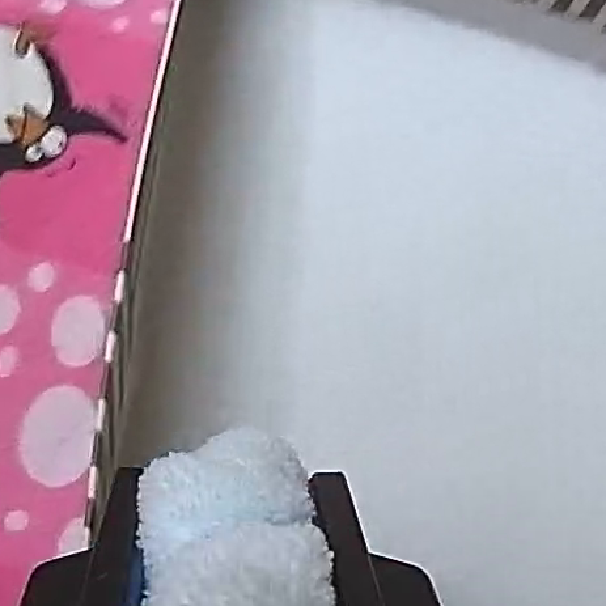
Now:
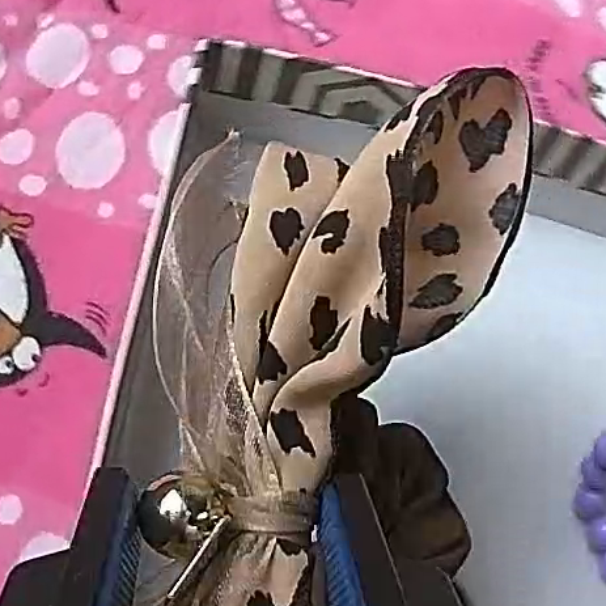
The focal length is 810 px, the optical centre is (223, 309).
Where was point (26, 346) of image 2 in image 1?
[54, 135]
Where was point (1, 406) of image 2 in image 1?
[32, 187]
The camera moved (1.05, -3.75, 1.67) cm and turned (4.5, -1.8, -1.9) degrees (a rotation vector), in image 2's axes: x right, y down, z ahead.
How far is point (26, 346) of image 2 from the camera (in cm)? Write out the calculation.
Match in image 1: (54, 135)
Lens distortion: small
Without the rotation = (54, 135) rotated by (-4.5, 1.8, 1.9) degrees = (87, 196)
Shift in y = 196 - 346 = -150 px
Pixels from centre = 196 - 309 = -113 px
Depth = (focal length * move down - pixels from centre * move ahead) / shift = (810 * (-3.75) - (-113) * 1.67) / (-150) = (-3037.5 - (-188.71)) / (-150) = -2848.79 / (-150) = 19.0 cm
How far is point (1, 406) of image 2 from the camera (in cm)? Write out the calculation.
Match in image 1: (32, 187)
Lens distortion: too large to triangulate
Depth: about 17.7 cm
